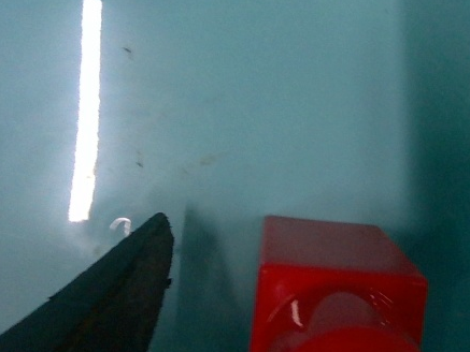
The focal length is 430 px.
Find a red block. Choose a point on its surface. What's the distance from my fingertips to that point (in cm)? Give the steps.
Where the fingertips would meet: pixel (334, 233), depth ≈ 10.1 cm
Red block: pixel (335, 295), depth ≈ 7.7 cm
Forward = object depth − fingertip depth = 7.7 − 10.1 = -2.4 cm
Right of the fingertips ≈ -0.2 cm
Down from the fingertips ≈ 0.6 cm
Distance = √(forward² + right² + down²) = √((-2.4)² + (-0.2)² + 0.6²) = 2.5 cm
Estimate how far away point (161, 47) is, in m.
0.111
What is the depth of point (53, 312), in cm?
6.8
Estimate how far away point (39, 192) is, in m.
0.109
